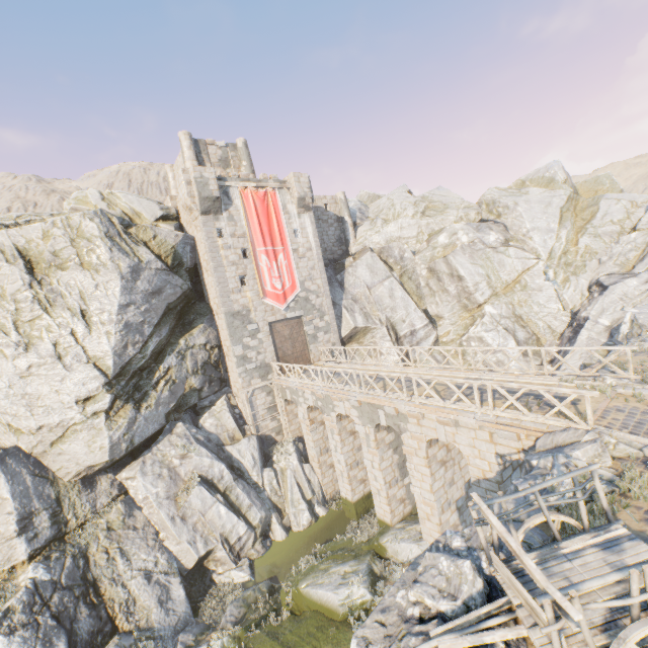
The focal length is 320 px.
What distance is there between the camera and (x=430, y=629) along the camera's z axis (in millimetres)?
4438

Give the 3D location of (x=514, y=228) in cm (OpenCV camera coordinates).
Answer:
(1645, -825, 2792)

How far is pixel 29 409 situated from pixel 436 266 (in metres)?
29.8

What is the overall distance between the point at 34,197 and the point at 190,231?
63522 mm

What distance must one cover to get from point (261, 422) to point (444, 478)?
42.3 ft

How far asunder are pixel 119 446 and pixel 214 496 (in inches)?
223

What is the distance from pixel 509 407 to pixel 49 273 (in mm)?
23163

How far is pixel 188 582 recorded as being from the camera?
16.4 m

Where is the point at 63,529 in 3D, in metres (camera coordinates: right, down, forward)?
(-12.20, 9.60, 15.16)

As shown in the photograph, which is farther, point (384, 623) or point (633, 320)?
point (633, 320)

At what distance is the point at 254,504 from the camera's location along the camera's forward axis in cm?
1889

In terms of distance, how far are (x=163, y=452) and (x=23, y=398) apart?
720cm

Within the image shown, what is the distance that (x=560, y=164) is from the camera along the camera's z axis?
2866 centimetres

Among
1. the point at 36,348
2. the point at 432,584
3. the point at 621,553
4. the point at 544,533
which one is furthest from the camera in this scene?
the point at 36,348

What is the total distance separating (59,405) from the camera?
53.4 ft

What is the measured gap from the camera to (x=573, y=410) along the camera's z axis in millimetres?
9898

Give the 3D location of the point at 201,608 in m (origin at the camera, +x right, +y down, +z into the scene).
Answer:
(-5.87, 13.67, 15.59)

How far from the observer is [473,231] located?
28734 mm

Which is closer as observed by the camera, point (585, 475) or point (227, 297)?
point (585, 475)

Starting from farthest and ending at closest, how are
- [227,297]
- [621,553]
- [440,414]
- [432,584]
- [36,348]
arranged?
[227,297] → [36,348] → [440,414] → [432,584] → [621,553]

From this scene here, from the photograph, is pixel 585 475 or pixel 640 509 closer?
pixel 640 509

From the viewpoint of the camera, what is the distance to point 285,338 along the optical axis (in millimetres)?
24297

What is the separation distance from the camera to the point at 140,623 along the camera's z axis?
14.2 metres
